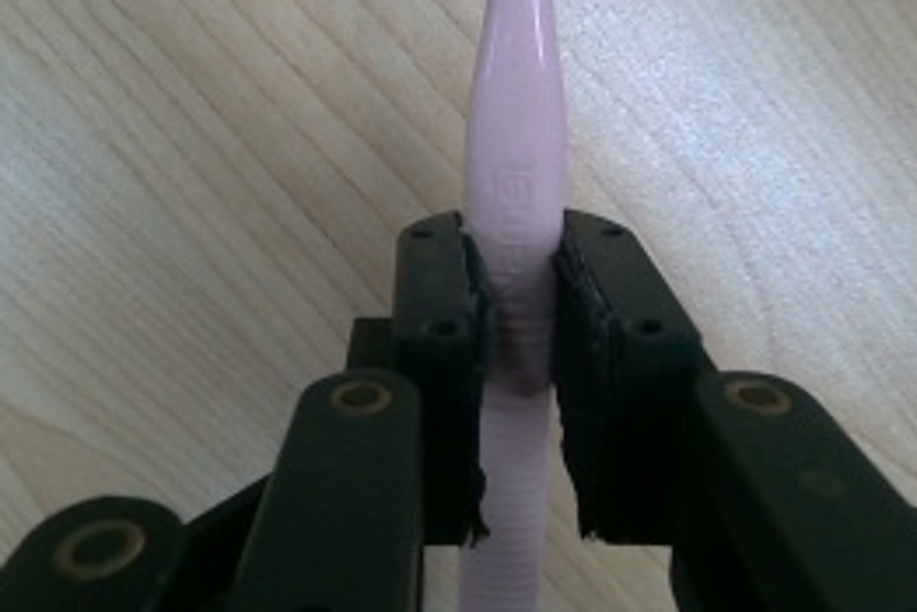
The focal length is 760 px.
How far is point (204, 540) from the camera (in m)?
0.064
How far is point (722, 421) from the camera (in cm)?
6.9
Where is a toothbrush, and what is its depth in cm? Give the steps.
Location: (512, 131)
Opposite edges: (468, 229), (559, 231)
Size in pixels = √((559 - 468)² + (231 - 229)²) = 91 px
Real size ≈ 1.1 cm
Distance = focal length × real size / size in pixels = 760 × 1.1 / 91 = 9.2 cm
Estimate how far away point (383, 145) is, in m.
0.145
